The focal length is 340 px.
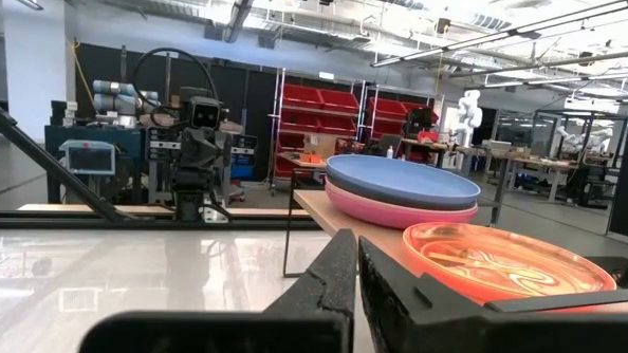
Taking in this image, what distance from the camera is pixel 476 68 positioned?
17.479 ft

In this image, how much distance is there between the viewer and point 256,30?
484.8 centimetres

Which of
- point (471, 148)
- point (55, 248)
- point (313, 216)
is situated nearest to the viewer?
point (313, 216)

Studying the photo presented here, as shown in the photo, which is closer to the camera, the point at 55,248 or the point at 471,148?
the point at 55,248

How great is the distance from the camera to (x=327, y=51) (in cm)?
508.7

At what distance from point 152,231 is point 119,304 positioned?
0.268 m

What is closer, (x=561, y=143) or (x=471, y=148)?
(x=471, y=148)

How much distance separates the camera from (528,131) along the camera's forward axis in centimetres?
542.2

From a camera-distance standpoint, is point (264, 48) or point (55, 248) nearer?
point (55, 248)

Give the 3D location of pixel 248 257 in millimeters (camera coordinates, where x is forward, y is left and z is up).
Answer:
(618, 118, -146)

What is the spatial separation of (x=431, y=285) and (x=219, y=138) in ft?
2.008

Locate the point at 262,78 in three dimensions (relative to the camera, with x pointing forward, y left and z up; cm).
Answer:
(438.1, 65.1, 124.0)

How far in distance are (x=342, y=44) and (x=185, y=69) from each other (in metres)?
2.225

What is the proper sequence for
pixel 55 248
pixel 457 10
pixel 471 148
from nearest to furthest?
pixel 55 248, pixel 471 148, pixel 457 10

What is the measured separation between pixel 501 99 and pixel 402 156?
8.357ft

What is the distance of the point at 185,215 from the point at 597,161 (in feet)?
21.760

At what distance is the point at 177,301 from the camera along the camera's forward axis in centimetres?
45.2

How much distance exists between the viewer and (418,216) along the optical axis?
14.13 inches

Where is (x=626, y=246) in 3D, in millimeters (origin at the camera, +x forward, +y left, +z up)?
(3606, -3362, -757)

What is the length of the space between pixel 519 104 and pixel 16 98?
23.003ft

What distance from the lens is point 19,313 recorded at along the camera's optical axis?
394 millimetres

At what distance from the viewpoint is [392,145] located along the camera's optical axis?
390.6 cm

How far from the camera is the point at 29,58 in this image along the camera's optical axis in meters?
4.143
